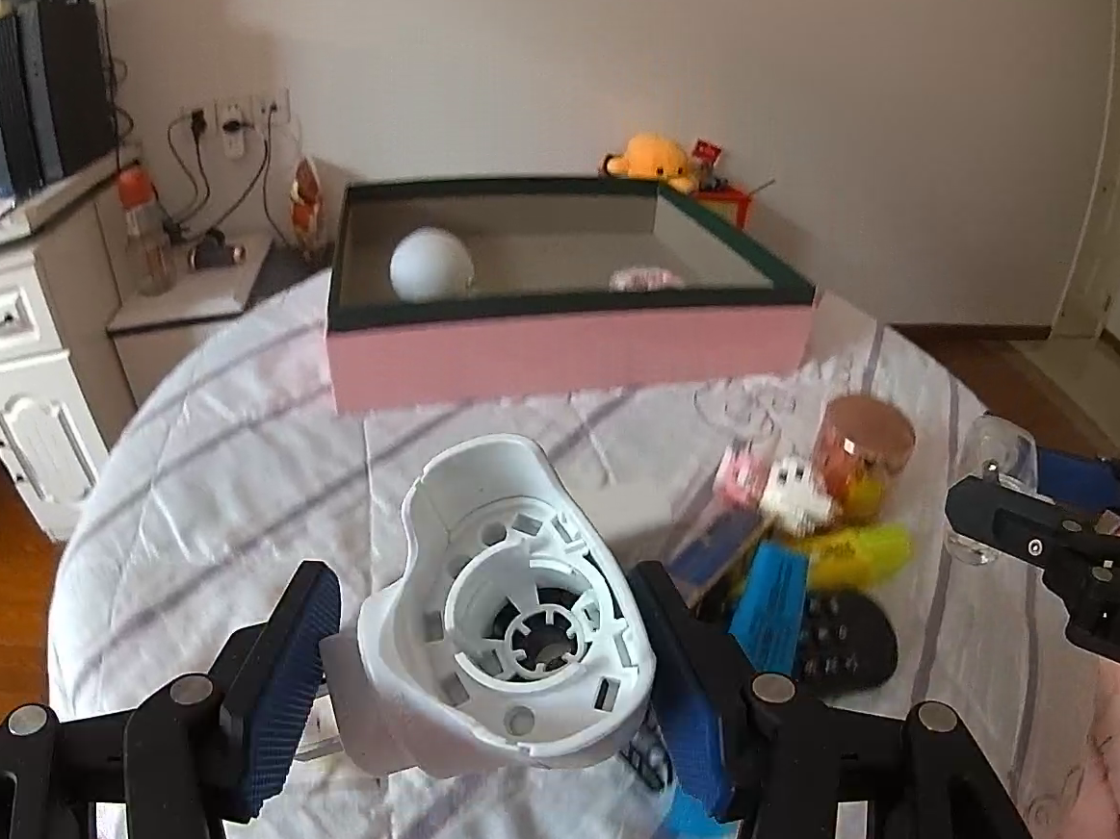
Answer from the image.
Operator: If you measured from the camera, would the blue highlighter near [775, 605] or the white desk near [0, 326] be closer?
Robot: blue highlighter
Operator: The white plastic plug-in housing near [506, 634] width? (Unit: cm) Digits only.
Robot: 4.6
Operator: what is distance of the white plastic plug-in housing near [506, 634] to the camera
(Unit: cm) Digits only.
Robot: 9.9
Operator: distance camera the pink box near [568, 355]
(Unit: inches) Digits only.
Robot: 11.8
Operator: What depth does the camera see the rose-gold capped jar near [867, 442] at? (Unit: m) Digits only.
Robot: 0.207
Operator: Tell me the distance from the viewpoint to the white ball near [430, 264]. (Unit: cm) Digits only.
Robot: 30.1
